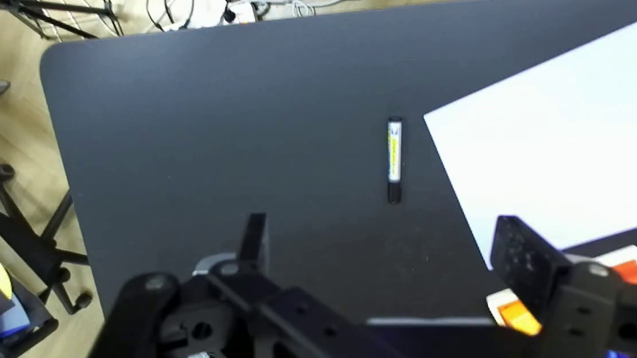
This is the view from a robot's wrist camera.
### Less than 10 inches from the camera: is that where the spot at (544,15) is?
Nope.

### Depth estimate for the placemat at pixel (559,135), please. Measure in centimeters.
I'd say 56.4 centimeters.

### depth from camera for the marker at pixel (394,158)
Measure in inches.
I'd say 23.4 inches.

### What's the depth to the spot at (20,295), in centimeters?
That's 114.6 centimeters.

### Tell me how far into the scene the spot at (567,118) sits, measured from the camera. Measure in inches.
21.9 inches.

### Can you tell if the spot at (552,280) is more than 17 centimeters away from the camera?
Nope.

